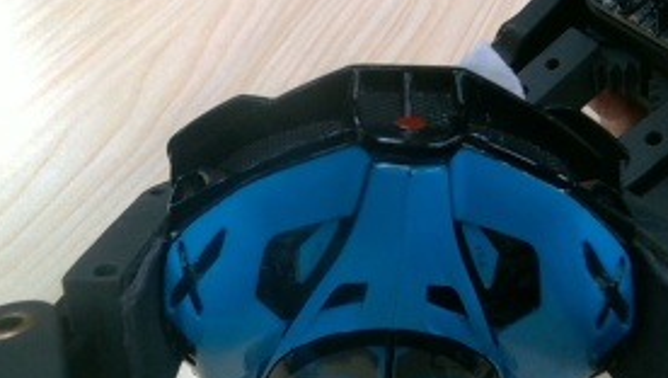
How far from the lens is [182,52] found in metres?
0.295

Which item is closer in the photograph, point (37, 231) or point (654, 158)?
point (654, 158)

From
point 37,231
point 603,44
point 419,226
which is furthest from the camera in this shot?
point 37,231

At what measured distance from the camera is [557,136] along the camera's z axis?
72mm

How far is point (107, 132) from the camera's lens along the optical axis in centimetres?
26.0

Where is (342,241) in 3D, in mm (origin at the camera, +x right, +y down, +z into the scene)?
(1, 7, 70)

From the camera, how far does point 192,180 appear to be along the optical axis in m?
0.078

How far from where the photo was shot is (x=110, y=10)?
0.306m

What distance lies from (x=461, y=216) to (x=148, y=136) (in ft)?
0.737

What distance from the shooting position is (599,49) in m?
0.131

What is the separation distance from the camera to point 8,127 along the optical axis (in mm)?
254

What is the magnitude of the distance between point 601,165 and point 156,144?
8.86 inches

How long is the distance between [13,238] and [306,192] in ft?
0.679

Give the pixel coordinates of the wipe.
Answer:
(492, 69)

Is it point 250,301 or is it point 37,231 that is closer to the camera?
point 250,301

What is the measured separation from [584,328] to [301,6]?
29.3cm

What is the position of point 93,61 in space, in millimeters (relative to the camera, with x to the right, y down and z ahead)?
(-132, -69, 283)

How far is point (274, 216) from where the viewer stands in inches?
2.77
